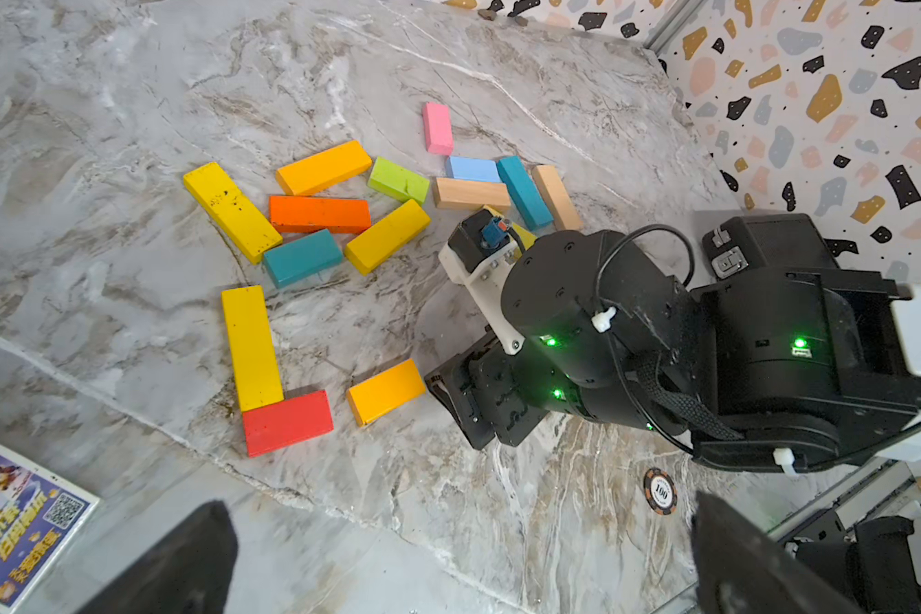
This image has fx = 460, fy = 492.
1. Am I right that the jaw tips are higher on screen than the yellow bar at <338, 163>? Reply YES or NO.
NO
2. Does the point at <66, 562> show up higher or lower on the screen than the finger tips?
lower
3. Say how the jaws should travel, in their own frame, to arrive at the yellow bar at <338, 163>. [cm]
12.0 cm to the left; 3.9 cm down; 38.2 cm forward
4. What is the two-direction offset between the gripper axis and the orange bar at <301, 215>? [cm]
14.2 cm to the left; 6.6 cm down
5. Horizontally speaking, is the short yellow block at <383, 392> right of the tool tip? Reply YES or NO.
NO
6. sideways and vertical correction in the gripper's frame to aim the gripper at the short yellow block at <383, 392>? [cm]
6.2 cm to the left; 17.3 cm down
